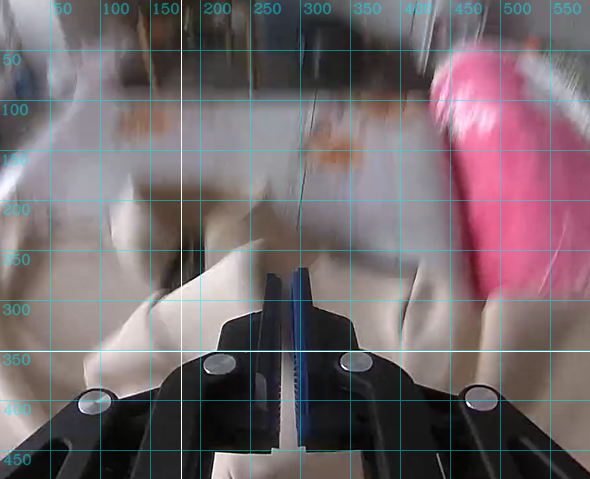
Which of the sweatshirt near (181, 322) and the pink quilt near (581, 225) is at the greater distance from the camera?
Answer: the pink quilt
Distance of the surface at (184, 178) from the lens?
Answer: about 18.1 in
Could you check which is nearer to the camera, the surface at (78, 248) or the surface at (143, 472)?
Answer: the surface at (143, 472)
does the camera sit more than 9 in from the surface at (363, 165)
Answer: yep
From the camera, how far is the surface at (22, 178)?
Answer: about 17.9 in
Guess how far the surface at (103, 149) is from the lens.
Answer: about 19.5 in
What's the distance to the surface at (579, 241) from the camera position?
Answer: about 13.1 in
